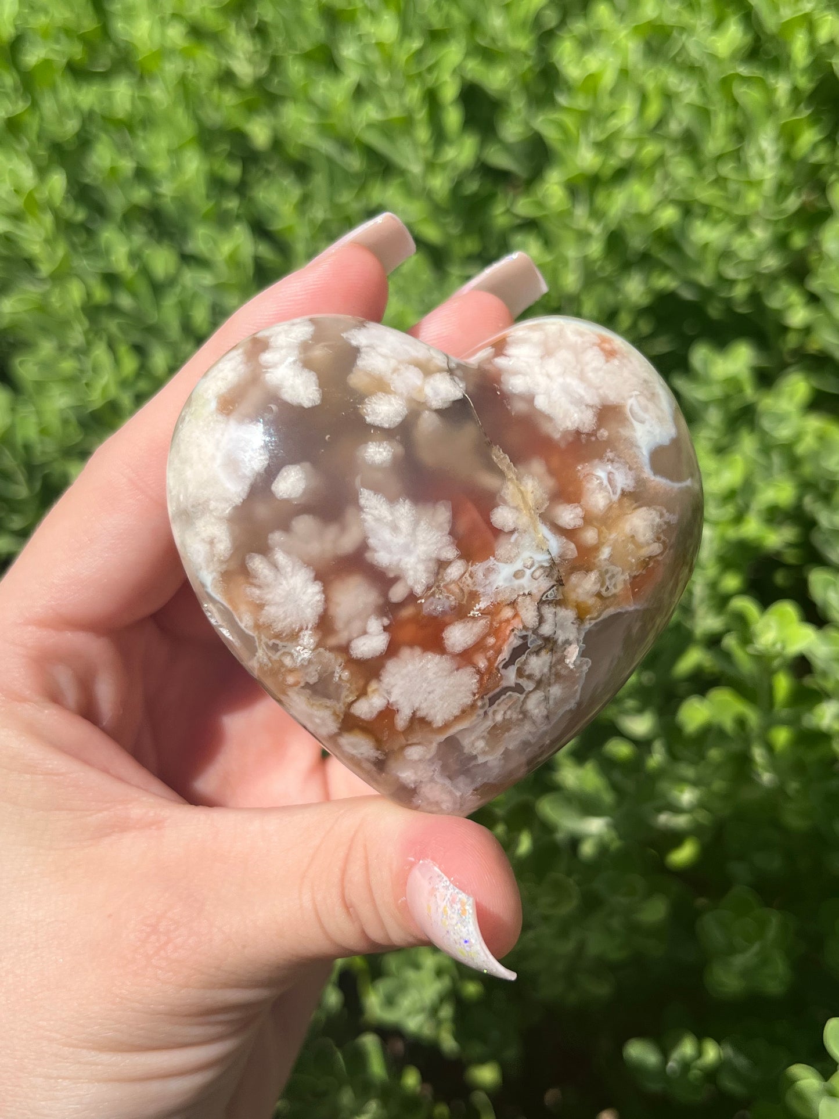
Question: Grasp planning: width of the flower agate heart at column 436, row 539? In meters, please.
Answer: ~0.069 meters

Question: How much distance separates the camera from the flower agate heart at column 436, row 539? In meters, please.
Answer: ~0.181 meters

